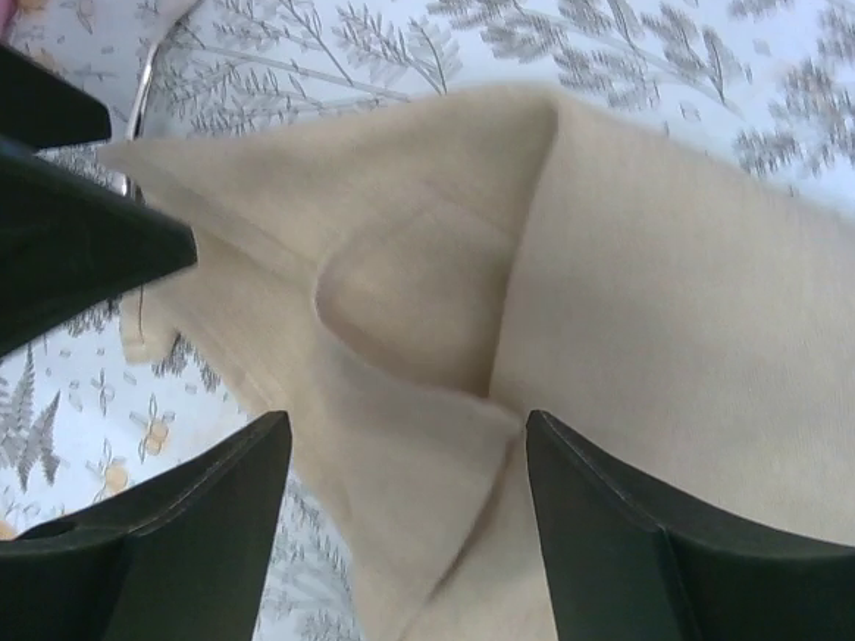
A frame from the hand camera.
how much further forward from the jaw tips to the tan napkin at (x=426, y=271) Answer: 6.6 centimeters
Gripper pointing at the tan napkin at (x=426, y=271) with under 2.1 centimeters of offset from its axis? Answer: yes
